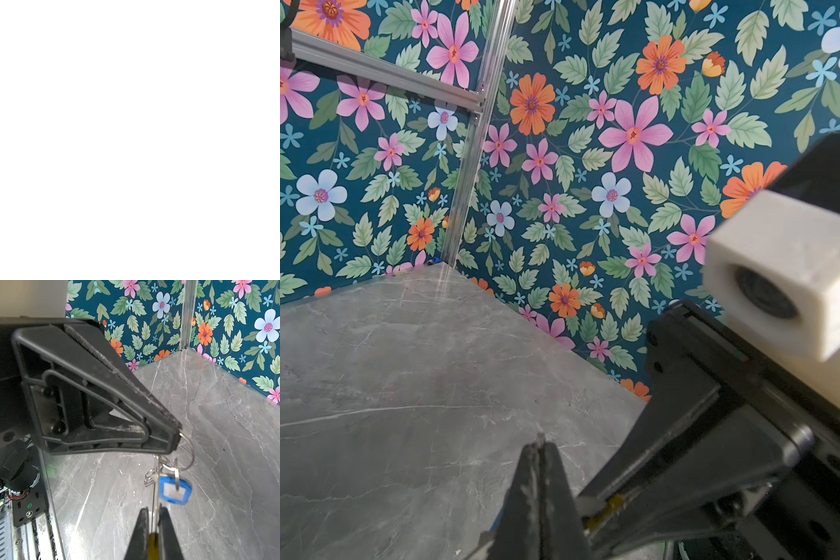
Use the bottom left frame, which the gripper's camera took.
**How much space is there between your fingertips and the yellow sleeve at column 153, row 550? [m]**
0.027 m.

